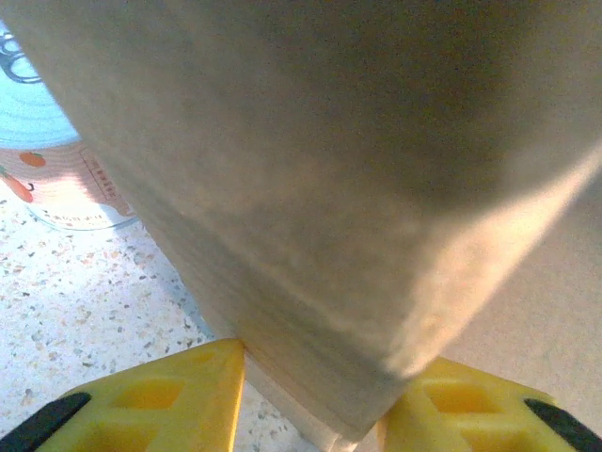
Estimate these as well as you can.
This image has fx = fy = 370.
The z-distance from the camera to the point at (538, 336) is seventeen centimetres.
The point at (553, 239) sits twenty centimetres from the camera.
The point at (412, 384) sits seven centimetres from the camera.
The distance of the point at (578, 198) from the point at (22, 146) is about twenty-eight centimetres.
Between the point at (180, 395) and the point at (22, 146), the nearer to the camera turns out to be the point at (180, 395).
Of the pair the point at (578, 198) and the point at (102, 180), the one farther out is the point at (578, 198).
